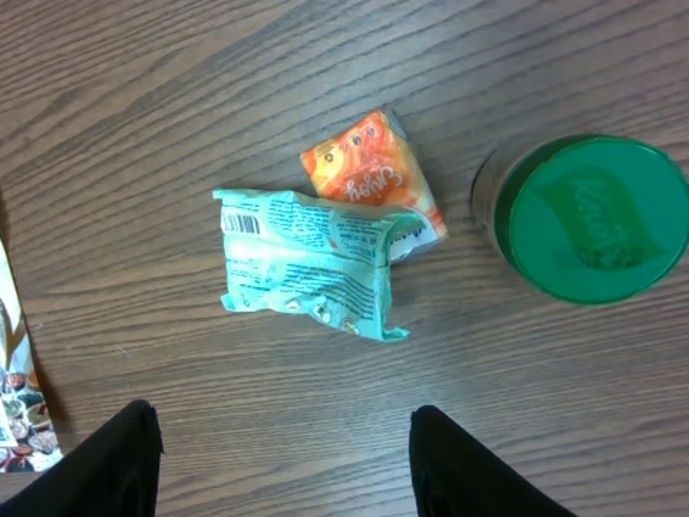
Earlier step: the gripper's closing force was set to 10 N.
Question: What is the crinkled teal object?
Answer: a small packet

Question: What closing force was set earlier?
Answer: The closing force was set to 10 N.

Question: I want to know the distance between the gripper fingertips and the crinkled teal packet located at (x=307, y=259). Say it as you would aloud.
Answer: Sixteen centimetres.

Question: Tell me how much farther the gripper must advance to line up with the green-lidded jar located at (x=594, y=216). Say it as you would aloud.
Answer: Ten centimetres.

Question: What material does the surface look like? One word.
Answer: wood

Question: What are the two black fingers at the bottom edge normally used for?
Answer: gripping objects

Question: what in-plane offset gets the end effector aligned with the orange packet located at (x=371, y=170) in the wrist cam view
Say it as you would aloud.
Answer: Right: four centimetres, up: one centimetre.

